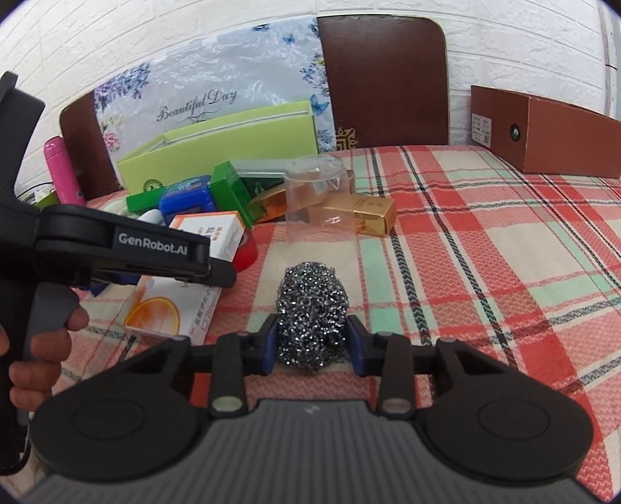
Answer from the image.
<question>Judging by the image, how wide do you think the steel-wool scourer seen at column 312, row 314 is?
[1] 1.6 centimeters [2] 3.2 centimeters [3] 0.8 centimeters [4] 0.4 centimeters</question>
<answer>2</answer>
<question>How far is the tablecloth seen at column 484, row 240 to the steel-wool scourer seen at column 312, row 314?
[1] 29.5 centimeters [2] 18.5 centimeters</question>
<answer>2</answer>
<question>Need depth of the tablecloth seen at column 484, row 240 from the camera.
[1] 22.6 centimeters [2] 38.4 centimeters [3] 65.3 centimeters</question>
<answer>1</answer>
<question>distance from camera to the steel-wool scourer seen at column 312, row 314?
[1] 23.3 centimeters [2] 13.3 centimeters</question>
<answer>2</answer>
